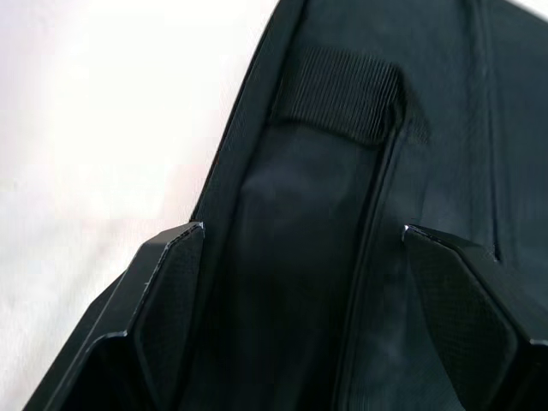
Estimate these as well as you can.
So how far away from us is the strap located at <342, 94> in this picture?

Looks like 114 mm.

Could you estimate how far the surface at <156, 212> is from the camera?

The surface at <156, 212> sits about 109 mm away.

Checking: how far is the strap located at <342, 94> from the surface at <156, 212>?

It comes to 74 mm.

